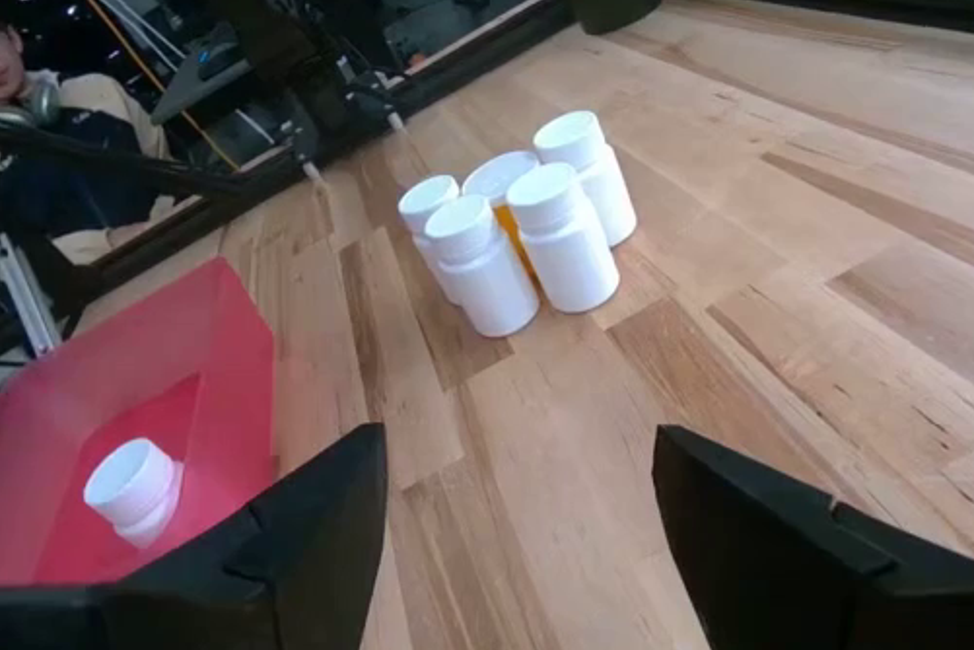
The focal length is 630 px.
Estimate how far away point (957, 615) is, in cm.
4.7
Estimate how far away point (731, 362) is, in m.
0.270
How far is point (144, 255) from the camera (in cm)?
72.4
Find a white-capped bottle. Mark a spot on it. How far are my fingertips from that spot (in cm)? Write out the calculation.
Where the fingertips would meet: pixel (532, 448), depth ≈ 10.9 cm
White-capped bottle: pixel (568, 143), depth ≈ 32.8 cm
Ahead = object depth − fingertip depth = 32.8 − 10.9 = 21.9 cm
Right of the fingertips ≈ 4.0 cm
Down from the fingertips ≈ -12.1 cm
Distance = √(ahead² + right² + down²) = √(21.9² + 4.0² + (-12.1)²) = 25.3 cm
